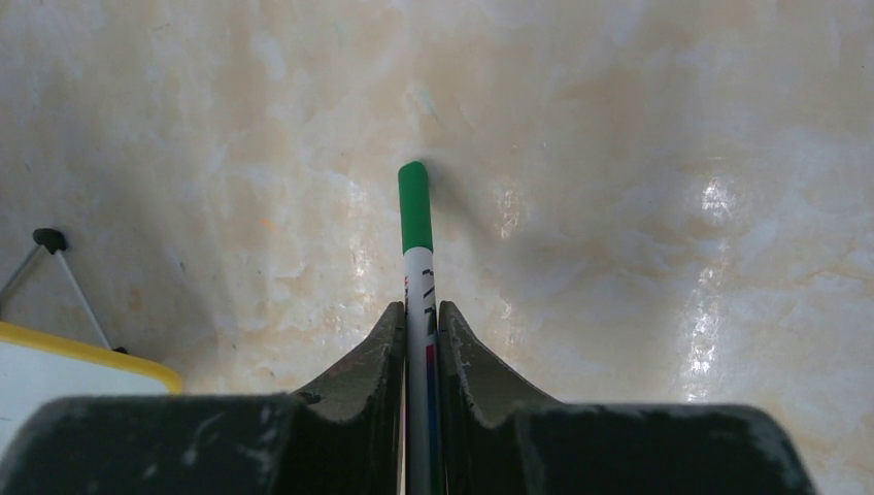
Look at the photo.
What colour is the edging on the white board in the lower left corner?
Yellow
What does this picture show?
A dark two-fingered gripper holds a marker above a shiny, mottled beige floor, with the corner of a yellow-edged white board on thin metal legs at the lower left.
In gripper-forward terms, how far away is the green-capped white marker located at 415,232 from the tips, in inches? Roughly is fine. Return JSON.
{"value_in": 1}
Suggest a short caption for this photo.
Gripper holding a marker above a floor
